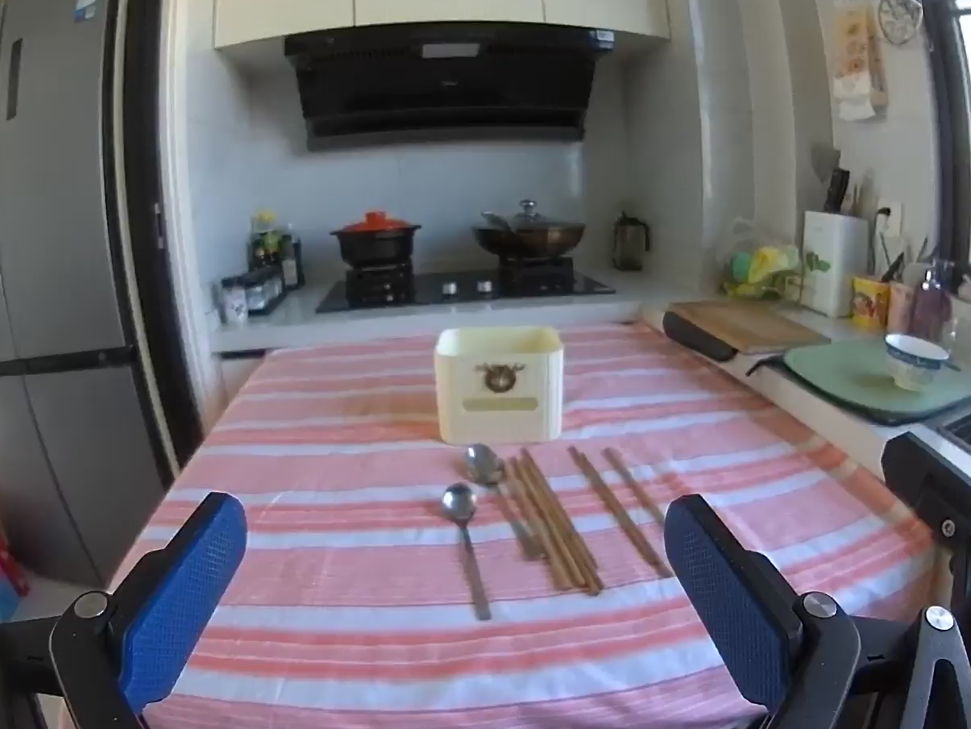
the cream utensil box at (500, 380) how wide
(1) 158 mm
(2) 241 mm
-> 1
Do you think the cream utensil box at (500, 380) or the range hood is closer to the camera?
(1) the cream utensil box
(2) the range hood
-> 1
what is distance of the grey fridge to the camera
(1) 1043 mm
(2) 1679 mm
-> 1
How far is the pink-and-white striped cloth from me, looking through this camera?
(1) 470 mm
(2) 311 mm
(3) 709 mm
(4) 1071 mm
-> 2
